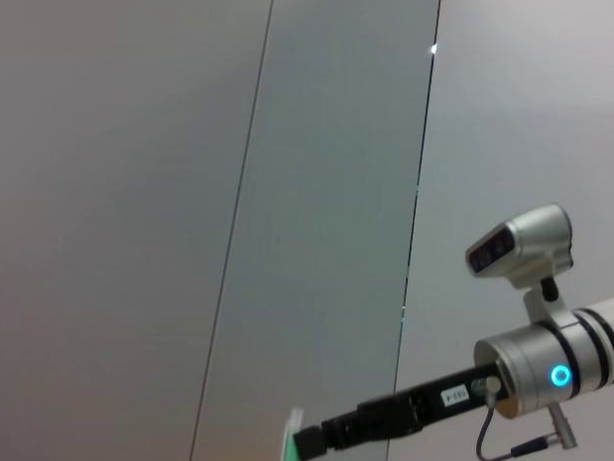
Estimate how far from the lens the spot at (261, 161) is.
62.8 cm, roughly.
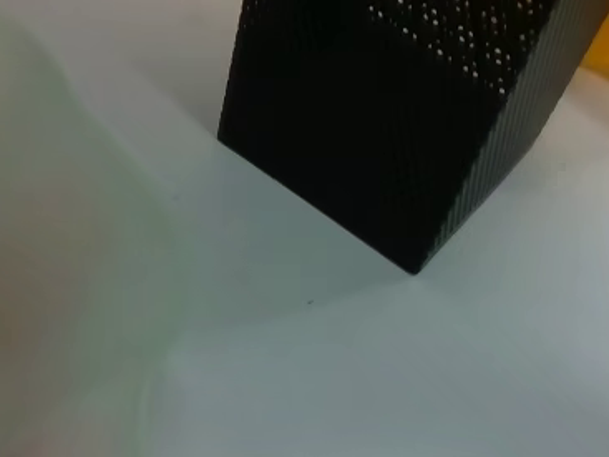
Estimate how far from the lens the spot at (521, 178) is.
30.8 cm, roughly.
